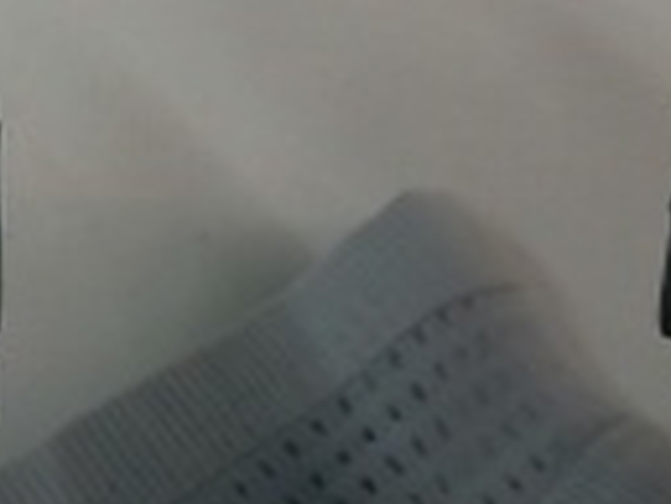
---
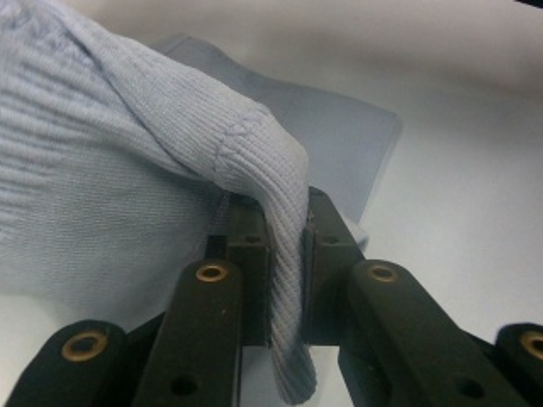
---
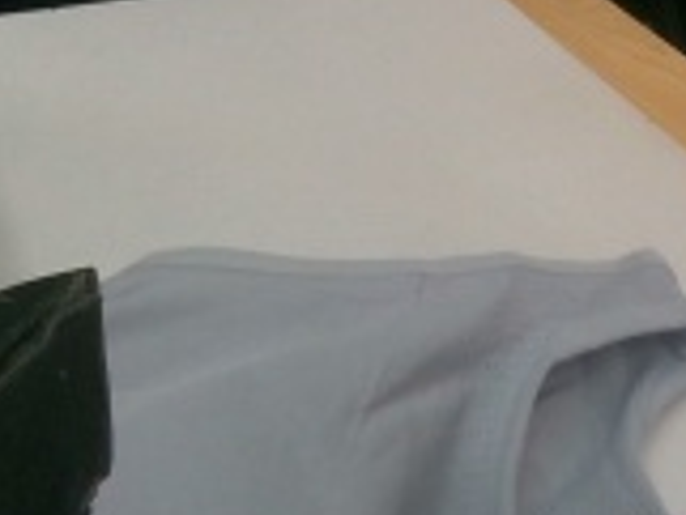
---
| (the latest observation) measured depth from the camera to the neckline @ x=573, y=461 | 285 mm |
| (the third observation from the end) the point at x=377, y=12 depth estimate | 158 mm |
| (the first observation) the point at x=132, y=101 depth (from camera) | 152 mm |
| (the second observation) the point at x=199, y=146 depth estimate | 90 mm |
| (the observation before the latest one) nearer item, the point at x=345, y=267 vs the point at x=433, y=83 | the point at x=345, y=267 |
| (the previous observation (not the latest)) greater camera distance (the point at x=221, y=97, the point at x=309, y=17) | the point at x=309, y=17 |
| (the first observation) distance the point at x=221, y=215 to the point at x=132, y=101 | 21 mm |
